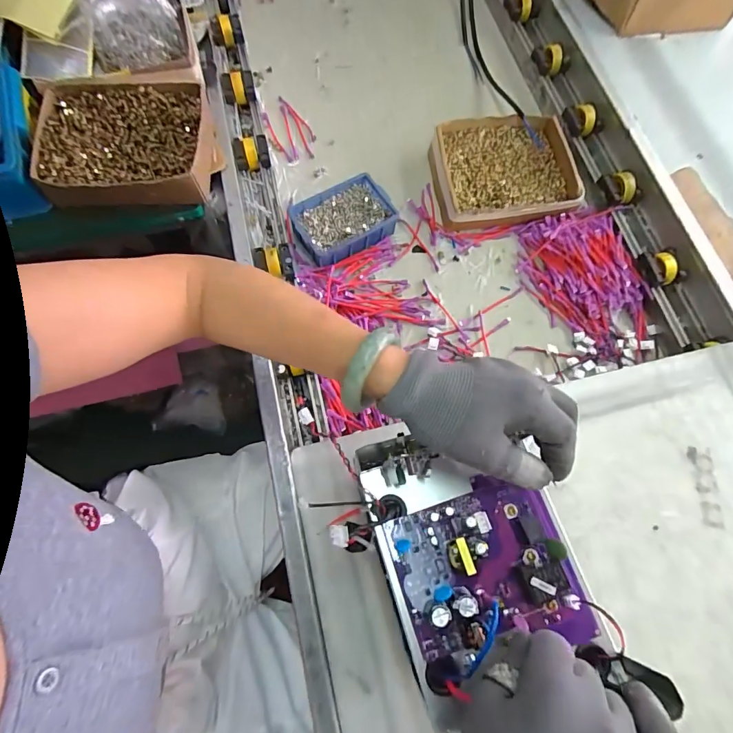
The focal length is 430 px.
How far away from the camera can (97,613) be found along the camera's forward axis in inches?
9.72

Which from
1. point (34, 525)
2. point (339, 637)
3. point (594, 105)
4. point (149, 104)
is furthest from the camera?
point (594, 105)

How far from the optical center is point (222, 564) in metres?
0.529

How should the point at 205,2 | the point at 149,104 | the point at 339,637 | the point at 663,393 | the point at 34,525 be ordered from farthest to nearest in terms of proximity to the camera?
1. the point at 205,2
2. the point at 149,104
3. the point at 663,393
4. the point at 339,637
5. the point at 34,525

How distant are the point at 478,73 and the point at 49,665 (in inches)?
40.42

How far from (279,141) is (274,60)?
26.6cm

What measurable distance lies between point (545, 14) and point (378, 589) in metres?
1.047

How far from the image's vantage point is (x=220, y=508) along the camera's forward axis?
0.565 meters

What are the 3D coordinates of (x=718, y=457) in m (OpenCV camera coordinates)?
(0.416, 0.108, 0.506)

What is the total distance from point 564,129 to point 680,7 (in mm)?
260

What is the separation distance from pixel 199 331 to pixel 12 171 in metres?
0.403

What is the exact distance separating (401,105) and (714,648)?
3.096 ft

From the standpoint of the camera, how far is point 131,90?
24.54 inches

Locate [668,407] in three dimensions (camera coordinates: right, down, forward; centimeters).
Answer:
(37.3, 5.1, 52.8)

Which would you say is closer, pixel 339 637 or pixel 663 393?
pixel 339 637

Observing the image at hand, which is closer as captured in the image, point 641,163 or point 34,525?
point 34,525

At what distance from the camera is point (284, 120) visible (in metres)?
0.792

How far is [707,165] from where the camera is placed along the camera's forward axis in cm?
66.5

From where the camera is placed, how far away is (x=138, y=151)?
0.614 m

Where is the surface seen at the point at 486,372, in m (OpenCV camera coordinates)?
(0.084, 0.004, 0.300)

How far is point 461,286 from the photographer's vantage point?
67.7cm

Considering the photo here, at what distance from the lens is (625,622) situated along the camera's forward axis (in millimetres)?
440

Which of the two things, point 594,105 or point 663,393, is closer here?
point 663,393
